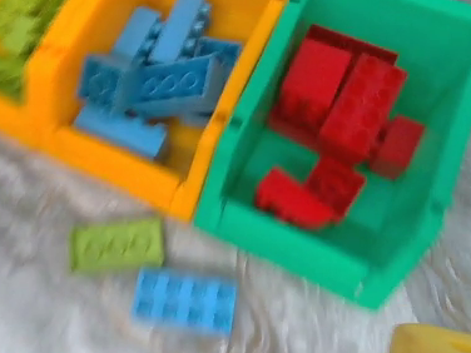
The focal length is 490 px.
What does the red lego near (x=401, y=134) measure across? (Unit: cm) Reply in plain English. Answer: Side to side, the width of the red lego near (x=401, y=134) is about 2.2 centimetres.
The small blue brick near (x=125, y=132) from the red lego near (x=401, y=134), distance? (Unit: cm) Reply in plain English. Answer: As the crow flies, the small blue brick near (x=125, y=132) to the red lego near (x=401, y=134) is 17.7 centimetres.
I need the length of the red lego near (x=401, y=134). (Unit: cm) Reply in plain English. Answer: From one end to the other, the red lego near (x=401, y=134) is roughly 4.1 centimetres.
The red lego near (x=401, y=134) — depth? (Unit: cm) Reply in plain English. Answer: The picture puts the red lego near (x=401, y=134) at a depth of 30.7 centimetres.
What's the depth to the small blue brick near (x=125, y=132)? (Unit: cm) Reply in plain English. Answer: The range from the camera to the small blue brick near (x=125, y=132) is 33.1 centimetres.
